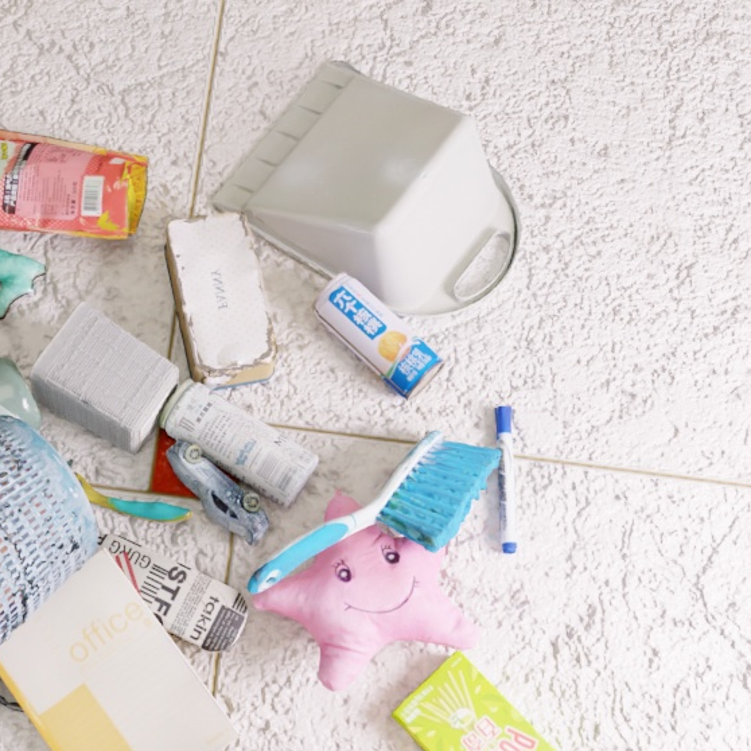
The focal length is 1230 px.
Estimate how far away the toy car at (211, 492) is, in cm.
114.7
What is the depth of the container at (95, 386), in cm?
116.0
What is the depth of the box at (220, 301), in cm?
120.5
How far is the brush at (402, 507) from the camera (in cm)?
107.7
